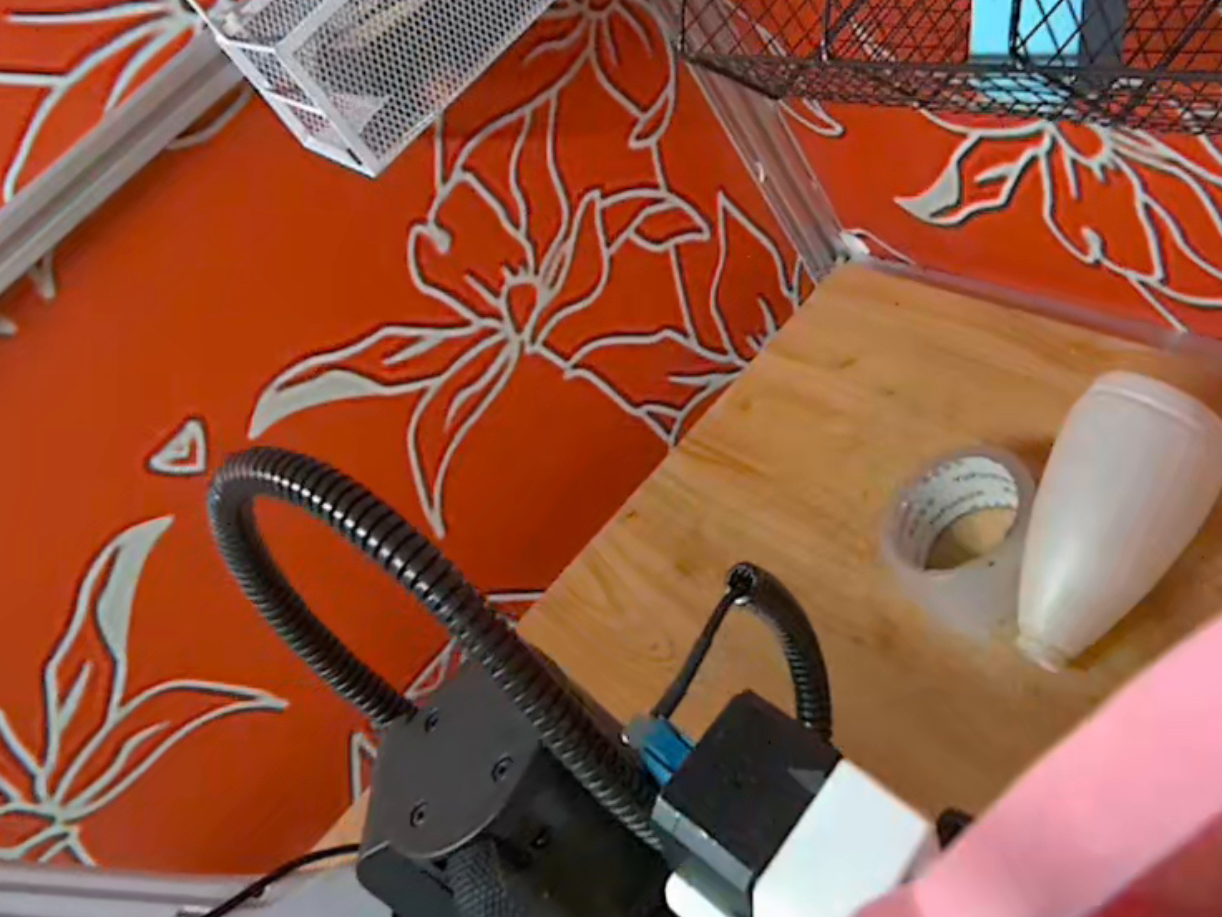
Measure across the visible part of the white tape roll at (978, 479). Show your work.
Physical size: about 10.2 cm
Edge pixels: (941, 622), (968, 450)
Size in the image = sqrt((968 - 941)^2 + (622 - 450)^2) = 174 px
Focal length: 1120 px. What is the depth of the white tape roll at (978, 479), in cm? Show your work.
Depth = focal length * physical size / size in the image = 1120 * 10.2 / 174 = 65.7 cm
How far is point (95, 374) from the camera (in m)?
0.720
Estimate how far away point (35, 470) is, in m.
0.715
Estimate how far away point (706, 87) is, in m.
0.908
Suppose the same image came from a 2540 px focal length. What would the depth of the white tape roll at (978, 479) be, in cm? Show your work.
Depth = focal length * physical size / size in the image = 2540 * 10.2 / 174 = 148.9 cm
